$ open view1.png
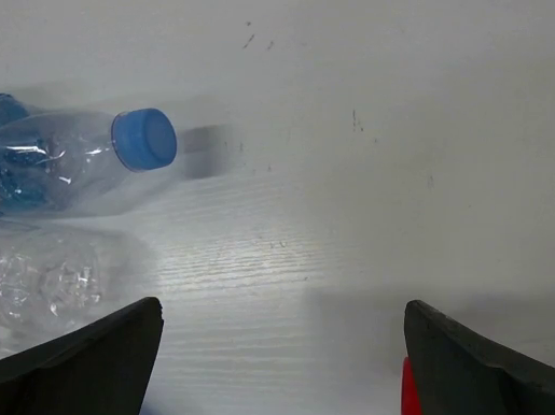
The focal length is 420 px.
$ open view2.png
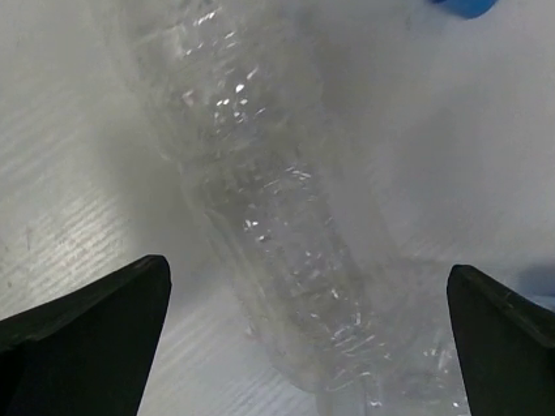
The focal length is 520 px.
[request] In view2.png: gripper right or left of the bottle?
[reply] Right
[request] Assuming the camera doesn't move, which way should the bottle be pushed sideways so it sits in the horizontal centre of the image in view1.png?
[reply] Right
